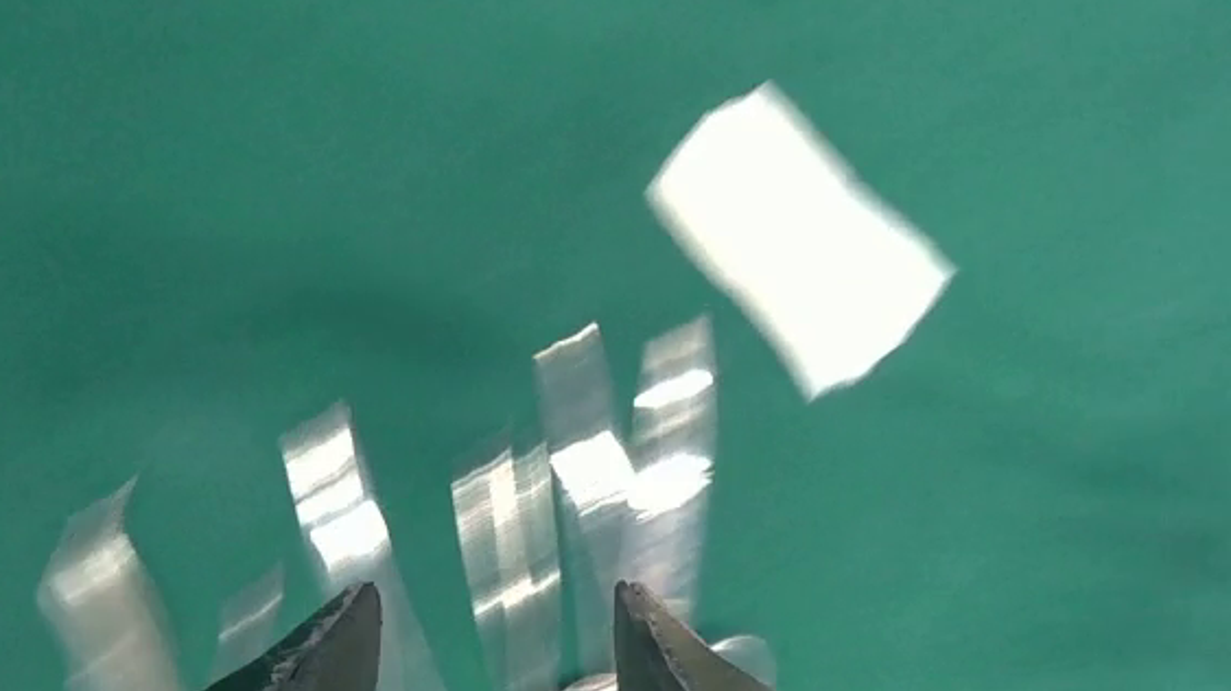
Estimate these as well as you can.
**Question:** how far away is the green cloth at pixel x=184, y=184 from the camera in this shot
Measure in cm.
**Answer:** 17.3 centimetres

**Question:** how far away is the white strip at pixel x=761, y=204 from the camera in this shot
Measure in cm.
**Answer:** 20.3 centimetres

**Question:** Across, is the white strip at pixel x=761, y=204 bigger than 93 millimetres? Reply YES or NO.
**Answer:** NO

